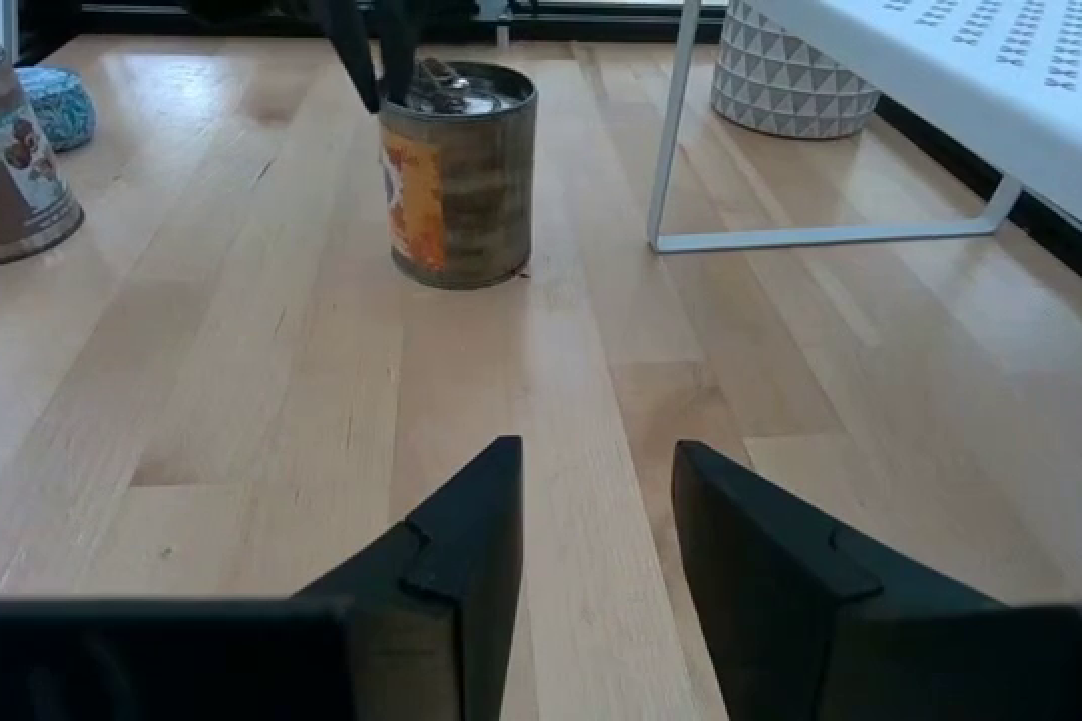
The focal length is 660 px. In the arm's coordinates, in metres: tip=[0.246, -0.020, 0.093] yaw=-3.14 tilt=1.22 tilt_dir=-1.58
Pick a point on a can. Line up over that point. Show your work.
Can: pixel (457, 169)
Going straight down, the gripper lands: below the picture
Gap right in the picture ~ -0.050 m
Gap up in the picture ~ 0.214 m
Picture right, in the arm's axes = (cos(yaw), sin(yaw)) = (cos(-3.14), sin(-3.14)) = (-1.000, -0.002)
Picture up, in the arm's axes = (-sin(yaw), cos(yaw)) = (0.002, -1.000)
Move = gap right * picture right + gap up * picture up = -0.050 * (-1.000, -0.002) + 0.214 * (0.002, -1.000) = (0.050, -0.214) m
Target = tip + move = (0.246, -0.020) + (0.050, -0.214) = (0.296, -0.234) m
Length of the move = sqrt(0.050**2 + (-0.214)**2) = 0.220 m
Lined up already (within 0.02 m)? 0.220 >= 0.02, so no
